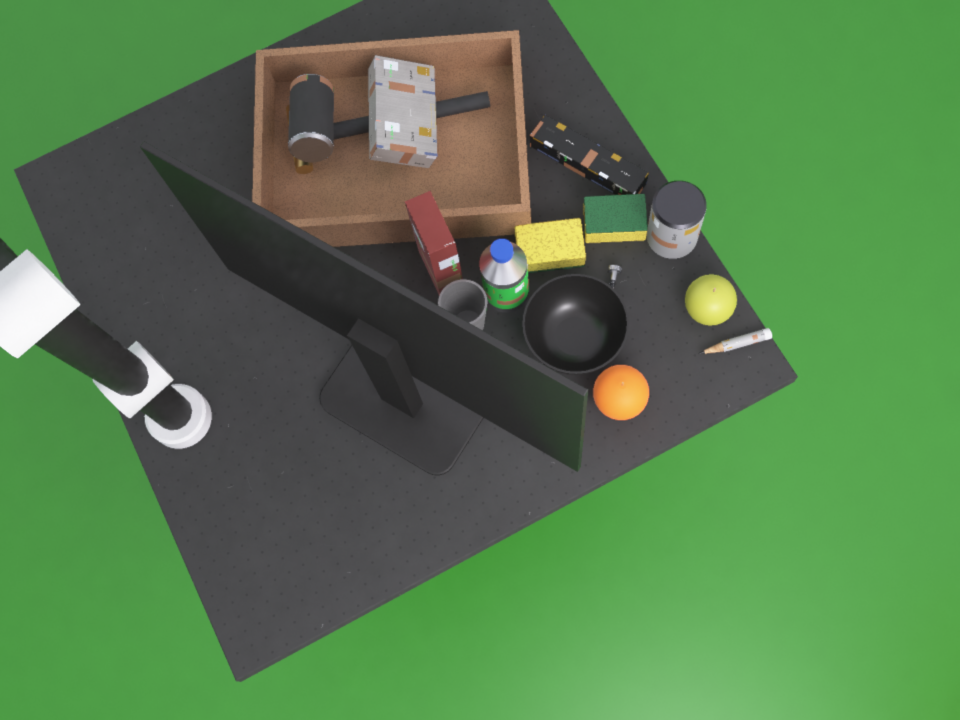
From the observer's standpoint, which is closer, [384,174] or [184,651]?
[384,174]

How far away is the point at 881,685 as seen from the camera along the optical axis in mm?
2109

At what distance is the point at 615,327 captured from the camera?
155.7cm

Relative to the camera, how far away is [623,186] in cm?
161.1

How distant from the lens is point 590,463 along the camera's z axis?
152.2cm

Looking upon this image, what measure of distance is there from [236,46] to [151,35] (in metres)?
0.216

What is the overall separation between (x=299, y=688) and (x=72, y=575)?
0.535 meters

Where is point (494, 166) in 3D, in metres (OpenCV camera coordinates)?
(0.022, -0.293, 1.671)

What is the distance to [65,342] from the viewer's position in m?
1.067

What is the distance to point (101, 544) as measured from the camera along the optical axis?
229.4 centimetres

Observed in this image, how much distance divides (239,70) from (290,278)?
578 millimetres

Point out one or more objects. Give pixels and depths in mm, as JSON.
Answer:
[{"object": "can", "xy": [676, 219], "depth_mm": 1508}]

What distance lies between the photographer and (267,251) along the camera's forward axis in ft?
4.192

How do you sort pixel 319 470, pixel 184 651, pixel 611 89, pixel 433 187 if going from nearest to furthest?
1. pixel 319 470
2. pixel 433 187
3. pixel 184 651
4. pixel 611 89

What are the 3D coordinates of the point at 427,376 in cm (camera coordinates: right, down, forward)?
(-6.6, 2.1, 138.7)

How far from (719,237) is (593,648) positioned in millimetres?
922

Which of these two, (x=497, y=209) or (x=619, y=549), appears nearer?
(x=497, y=209)

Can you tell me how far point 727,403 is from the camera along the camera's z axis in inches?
60.47
